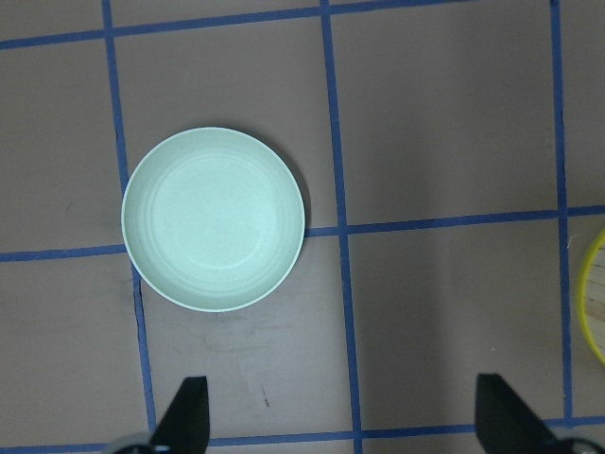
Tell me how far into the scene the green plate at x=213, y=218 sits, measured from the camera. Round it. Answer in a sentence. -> It's about 50 cm away.
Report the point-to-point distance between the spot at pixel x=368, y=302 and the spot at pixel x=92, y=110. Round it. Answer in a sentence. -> My estimate is 38 cm.
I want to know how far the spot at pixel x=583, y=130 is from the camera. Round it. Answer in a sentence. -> I'd say 48 cm.
